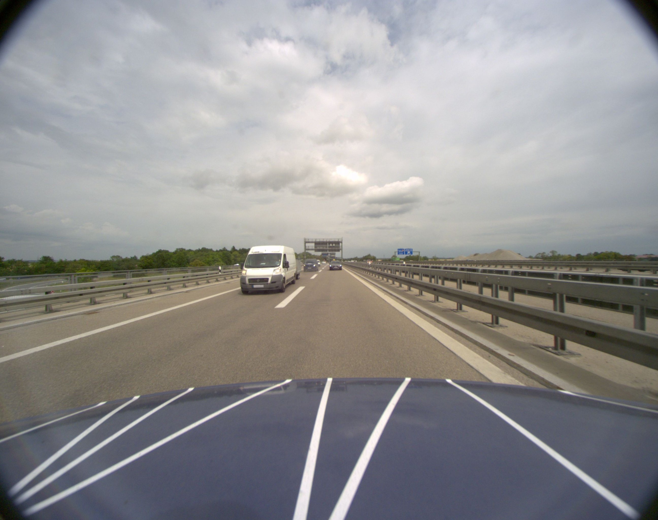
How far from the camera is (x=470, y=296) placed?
957 centimetres

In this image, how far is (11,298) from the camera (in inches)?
251

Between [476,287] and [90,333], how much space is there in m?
9.23

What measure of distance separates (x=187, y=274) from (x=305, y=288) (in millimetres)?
8482

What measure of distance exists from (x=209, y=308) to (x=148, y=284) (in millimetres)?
5198

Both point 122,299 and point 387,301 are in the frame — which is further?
point 122,299

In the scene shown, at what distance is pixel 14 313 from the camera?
247 inches

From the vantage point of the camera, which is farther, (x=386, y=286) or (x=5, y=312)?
(x=386, y=286)

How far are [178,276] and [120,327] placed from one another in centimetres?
969

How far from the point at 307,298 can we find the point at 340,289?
3.43m

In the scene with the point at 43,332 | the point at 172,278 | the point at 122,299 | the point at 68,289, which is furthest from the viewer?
the point at 172,278

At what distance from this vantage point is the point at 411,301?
8482mm

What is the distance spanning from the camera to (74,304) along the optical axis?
7737 mm

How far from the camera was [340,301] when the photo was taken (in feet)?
29.9

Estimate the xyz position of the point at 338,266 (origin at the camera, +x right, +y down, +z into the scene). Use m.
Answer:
(1.30, 0.65, 36.82)

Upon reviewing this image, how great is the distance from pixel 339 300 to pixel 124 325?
6.88 meters

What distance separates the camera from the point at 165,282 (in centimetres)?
1191

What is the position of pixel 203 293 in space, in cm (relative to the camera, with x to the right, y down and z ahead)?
(-702, 170, 1281)

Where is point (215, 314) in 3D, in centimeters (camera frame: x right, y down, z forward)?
(-369, 168, 744)

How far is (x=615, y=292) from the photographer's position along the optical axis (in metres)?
4.18

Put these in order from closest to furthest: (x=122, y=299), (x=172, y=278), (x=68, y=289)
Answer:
(x=68, y=289), (x=122, y=299), (x=172, y=278)

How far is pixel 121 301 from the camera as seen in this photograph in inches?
388

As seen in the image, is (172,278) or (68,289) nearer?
(68,289)
